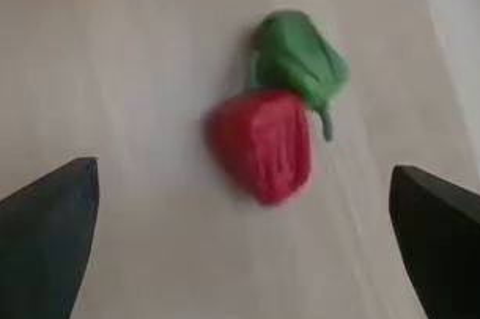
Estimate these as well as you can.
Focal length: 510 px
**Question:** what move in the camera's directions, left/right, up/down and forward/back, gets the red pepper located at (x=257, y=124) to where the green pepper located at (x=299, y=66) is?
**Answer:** Right 0.014 meters; up 0.018 meters; forward 0.009 meters.

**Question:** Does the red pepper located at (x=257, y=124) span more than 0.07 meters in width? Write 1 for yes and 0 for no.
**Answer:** 0

